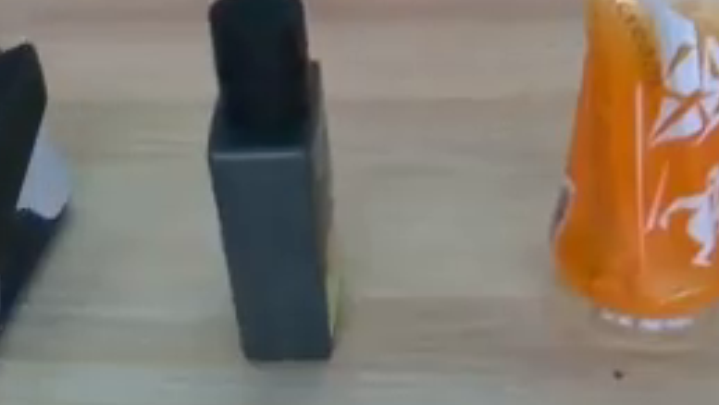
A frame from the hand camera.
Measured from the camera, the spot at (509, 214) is 0.404 meters away.
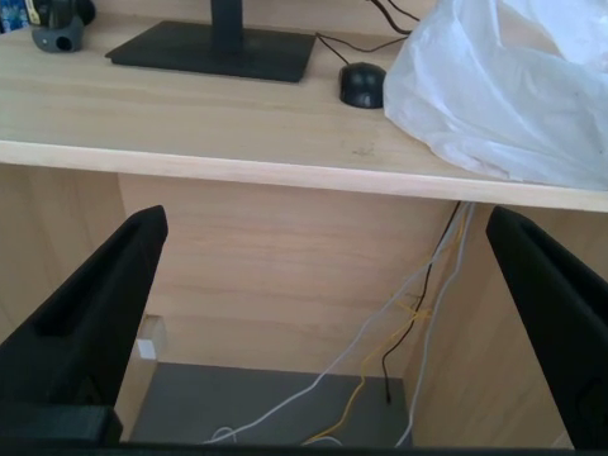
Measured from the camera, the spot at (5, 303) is 0.528 meters away.
